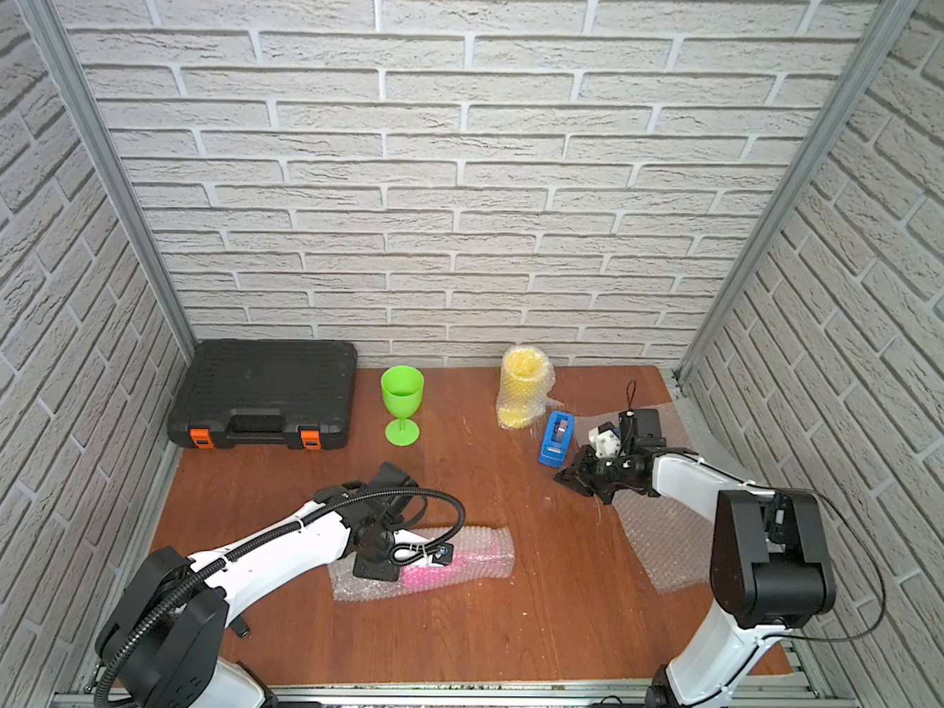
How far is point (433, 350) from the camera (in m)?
1.224
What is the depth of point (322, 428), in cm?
102.9
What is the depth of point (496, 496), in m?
1.012
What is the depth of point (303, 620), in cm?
85.9
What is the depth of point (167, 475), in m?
1.094
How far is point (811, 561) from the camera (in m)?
0.504
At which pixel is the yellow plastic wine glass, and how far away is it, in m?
(524, 368), 1.053 m
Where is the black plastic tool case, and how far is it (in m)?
(242, 391), 1.105 m
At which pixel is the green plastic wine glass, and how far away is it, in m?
(402, 386), 1.033 m
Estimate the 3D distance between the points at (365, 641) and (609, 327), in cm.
85.7
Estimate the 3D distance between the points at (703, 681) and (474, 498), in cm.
49.2
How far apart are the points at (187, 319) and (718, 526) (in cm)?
108.5
